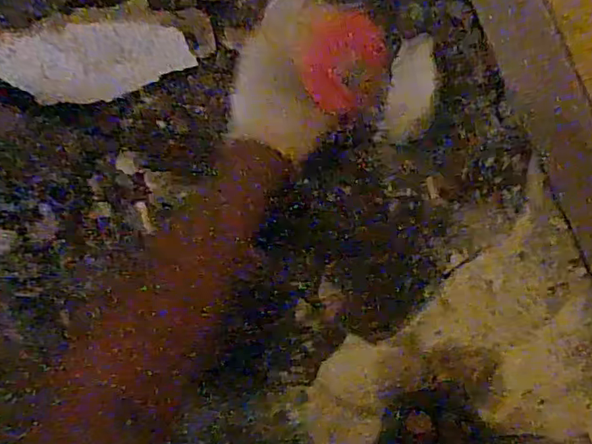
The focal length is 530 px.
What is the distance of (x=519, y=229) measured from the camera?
0.519 metres

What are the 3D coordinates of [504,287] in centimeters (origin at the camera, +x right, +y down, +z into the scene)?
(21.2, 6.7, 51.6)

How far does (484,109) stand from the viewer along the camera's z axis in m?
0.528

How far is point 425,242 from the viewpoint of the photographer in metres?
0.529

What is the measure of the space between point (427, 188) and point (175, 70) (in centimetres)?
27.4

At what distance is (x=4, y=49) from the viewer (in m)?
0.467

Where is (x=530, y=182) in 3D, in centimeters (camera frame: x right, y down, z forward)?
(23.8, -4.0, 51.8)

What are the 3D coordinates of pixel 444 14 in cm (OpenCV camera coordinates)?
(14.9, -20.5, 52.5)

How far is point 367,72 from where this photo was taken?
1.761ft

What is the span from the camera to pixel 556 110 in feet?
1.653

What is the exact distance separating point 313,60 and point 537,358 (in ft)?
1.236

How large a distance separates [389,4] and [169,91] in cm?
23.5

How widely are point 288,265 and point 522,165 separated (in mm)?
258

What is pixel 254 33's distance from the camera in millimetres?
530

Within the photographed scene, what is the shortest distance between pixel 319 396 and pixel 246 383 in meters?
0.073

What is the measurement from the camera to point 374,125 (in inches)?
21.14

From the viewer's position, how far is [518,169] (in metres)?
0.521

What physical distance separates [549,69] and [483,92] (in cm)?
6.4
